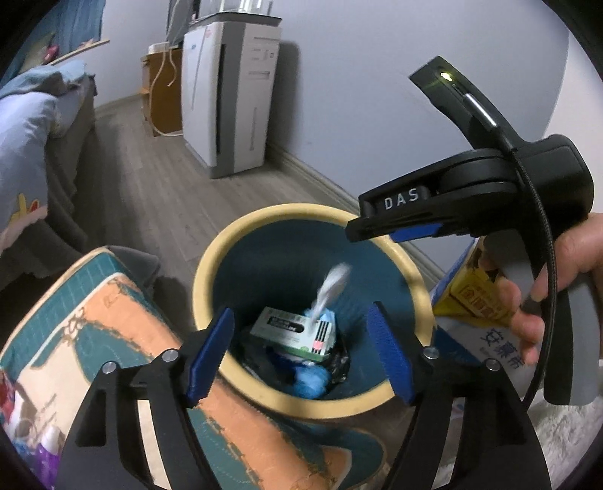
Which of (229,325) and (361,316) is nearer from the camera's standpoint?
(229,325)

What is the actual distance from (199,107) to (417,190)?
2.686 feet

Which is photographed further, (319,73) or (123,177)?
(123,177)

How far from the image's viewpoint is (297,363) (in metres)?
0.343

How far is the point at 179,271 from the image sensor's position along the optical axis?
0.502 metres

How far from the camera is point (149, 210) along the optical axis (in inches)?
24.34

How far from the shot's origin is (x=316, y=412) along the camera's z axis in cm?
14.6

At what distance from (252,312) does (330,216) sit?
0.707ft

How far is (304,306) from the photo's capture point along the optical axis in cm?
44.4

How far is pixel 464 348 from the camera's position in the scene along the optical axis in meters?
0.256

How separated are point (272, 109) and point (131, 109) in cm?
174.8

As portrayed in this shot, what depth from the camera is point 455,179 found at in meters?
0.076

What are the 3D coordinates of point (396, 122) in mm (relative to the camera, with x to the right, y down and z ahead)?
(233, -313, 480)

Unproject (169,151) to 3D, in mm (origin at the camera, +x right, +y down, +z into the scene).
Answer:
(-622, -455, 887)

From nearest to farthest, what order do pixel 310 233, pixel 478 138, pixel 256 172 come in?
pixel 478 138, pixel 310 233, pixel 256 172

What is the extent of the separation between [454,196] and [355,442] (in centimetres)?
26.1

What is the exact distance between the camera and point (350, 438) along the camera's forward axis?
19.4 centimetres

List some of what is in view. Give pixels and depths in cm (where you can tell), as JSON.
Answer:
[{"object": "purple bottle", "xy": [49, 449]}, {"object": "white tissue", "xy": [332, 287], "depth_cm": 24.5}, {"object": "white-green box", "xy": [294, 332], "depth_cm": 36.8}, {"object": "blue crumpled wad", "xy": [309, 377], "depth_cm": 31.0}, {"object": "teal-and-orange patterned cushion", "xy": [113, 332], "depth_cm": 17.1}, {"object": "white appliance", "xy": [230, 98], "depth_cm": 59.1}]
